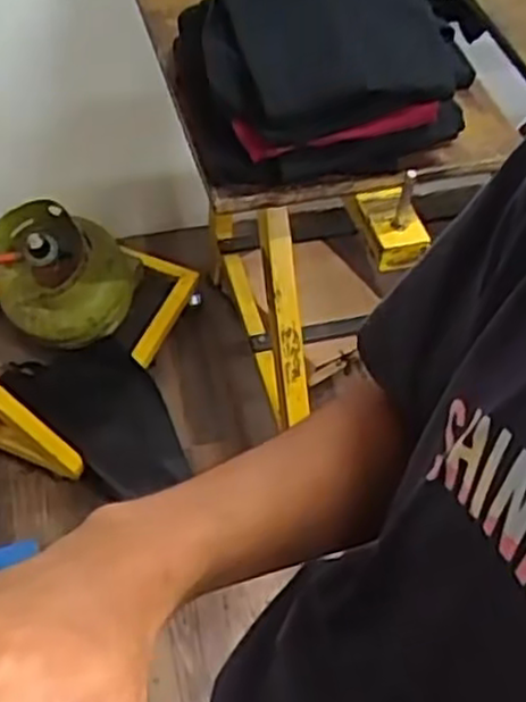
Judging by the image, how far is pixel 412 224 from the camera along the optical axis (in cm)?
98.5

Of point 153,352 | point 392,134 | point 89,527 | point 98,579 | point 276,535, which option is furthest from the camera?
point 153,352

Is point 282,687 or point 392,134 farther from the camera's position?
point 392,134

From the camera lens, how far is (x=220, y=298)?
1.933m

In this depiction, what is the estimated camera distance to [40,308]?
1574mm

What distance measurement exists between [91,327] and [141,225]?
0.552 metres

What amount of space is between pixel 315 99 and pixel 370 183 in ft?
0.455

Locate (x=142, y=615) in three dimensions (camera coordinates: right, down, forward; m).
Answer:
(-0.043, 0.094, 0.301)

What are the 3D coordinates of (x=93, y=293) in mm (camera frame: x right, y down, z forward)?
(-315, -107, 1563)

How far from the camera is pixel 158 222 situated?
2.129 meters

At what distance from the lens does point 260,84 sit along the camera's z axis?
92.5cm

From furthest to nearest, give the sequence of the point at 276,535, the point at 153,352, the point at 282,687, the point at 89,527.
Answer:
the point at 153,352, the point at 282,687, the point at 276,535, the point at 89,527

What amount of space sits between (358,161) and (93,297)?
73.4 cm

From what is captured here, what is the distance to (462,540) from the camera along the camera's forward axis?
0.306 m

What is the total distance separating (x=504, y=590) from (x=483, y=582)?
1.2 cm

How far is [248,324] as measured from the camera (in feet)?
6.039

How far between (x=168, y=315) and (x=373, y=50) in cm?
97.6

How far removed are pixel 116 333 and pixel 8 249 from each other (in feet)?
0.912

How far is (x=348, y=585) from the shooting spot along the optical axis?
41.7 cm

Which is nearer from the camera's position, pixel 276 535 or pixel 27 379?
pixel 276 535

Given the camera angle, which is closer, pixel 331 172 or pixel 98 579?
pixel 98 579

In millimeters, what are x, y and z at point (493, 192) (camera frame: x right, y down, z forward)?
(101, -70, 372)

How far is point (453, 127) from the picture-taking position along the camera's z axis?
1.018 m
